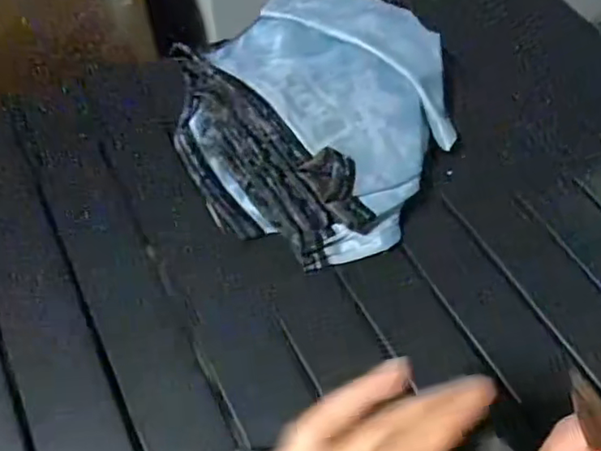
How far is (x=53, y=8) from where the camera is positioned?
584 mm

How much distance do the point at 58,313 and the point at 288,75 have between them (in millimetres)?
250

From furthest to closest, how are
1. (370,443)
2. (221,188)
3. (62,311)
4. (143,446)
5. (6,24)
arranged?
(6,24) → (221,188) → (62,311) → (143,446) → (370,443)

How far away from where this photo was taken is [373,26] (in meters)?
0.540

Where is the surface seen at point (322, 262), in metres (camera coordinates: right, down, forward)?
(0.017, 0.028, 0.452)

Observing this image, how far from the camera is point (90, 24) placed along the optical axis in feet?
2.051

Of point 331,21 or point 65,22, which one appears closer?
point 331,21

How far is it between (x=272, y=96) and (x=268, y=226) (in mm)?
100

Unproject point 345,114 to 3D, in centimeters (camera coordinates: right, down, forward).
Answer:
(3.7, -8.8, 47.4)

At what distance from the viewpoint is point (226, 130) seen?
474mm

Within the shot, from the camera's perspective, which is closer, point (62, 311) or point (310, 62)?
point (62, 311)

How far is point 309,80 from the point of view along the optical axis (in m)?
0.481

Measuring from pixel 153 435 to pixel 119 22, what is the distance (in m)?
0.448

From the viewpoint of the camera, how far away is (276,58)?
1.662 feet

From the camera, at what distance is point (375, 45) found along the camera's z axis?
1.681 feet

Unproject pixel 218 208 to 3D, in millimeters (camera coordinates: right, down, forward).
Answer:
(-65, -14, 483)

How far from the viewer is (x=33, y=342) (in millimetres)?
416

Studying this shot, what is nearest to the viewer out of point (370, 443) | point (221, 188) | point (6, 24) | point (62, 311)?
point (370, 443)

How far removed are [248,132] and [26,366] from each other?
22.9 centimetres

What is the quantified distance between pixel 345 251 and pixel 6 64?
0.356 m

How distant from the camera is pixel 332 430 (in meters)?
0.204

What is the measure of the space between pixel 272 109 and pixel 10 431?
283 mm

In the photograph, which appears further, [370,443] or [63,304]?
[63,304]
